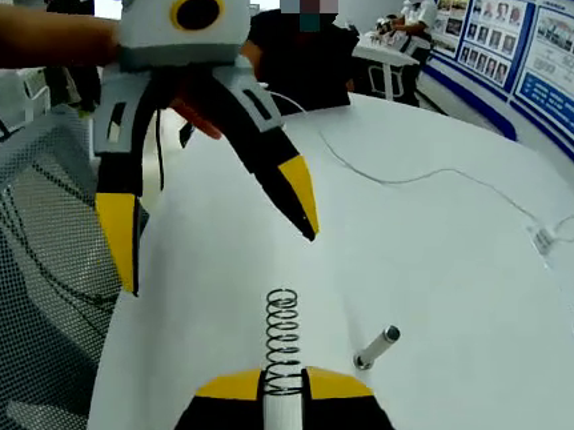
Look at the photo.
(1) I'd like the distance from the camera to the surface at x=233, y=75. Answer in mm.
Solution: 162
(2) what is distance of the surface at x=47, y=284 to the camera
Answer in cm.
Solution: 18.1
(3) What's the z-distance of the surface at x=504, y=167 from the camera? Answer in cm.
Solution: 53.9
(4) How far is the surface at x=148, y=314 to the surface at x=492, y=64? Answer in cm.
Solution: 349.2
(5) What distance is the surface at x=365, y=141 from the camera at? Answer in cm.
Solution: 48.3
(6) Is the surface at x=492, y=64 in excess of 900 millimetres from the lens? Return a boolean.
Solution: True
